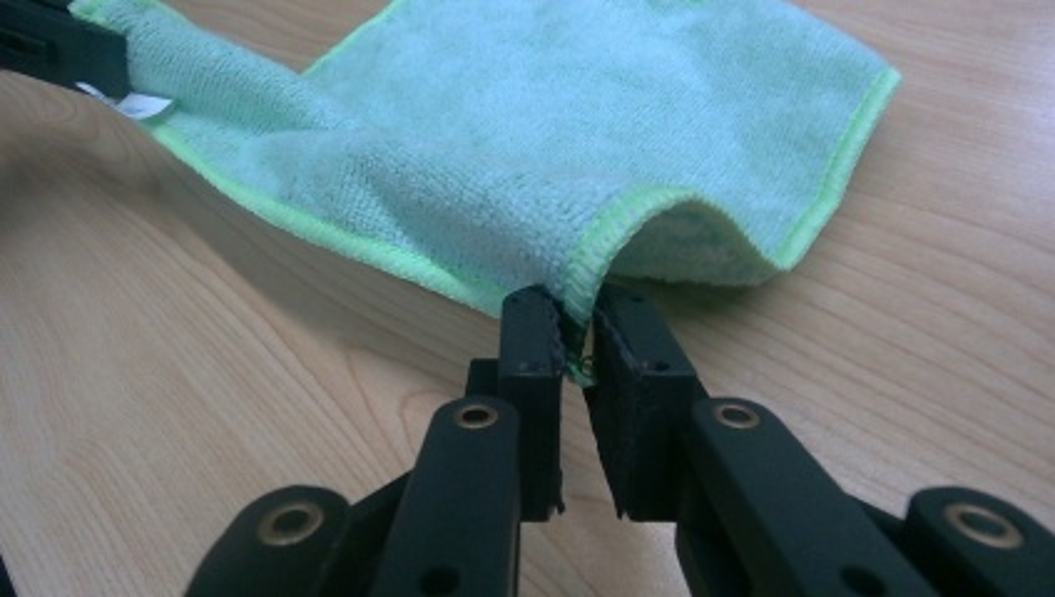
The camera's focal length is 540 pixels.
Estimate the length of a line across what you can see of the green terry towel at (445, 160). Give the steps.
Actual size ≈ 22.2 cm
Endpoints: (185, 160), (854, 160)
Apparent size = 854 − 185 = 669 px
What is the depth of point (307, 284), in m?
0.185
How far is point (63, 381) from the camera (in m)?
0.178
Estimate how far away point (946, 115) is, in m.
0.181
